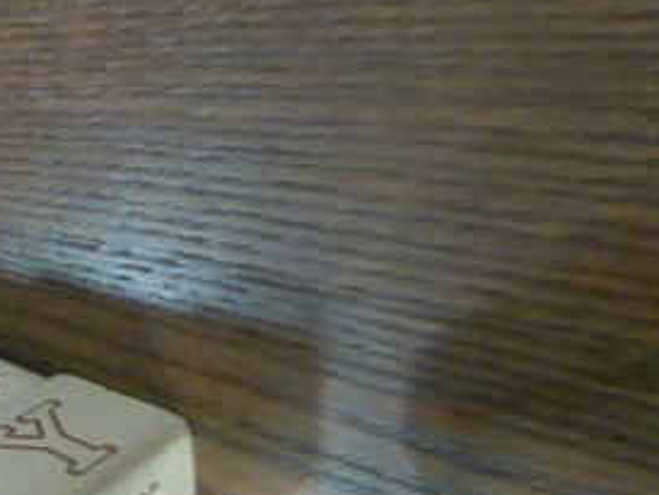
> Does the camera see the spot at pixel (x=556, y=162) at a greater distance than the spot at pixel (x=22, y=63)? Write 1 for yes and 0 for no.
0
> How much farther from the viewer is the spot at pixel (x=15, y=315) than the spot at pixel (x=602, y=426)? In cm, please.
4.9 cm farther.
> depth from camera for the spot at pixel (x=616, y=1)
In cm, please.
Around 7.5 cm.
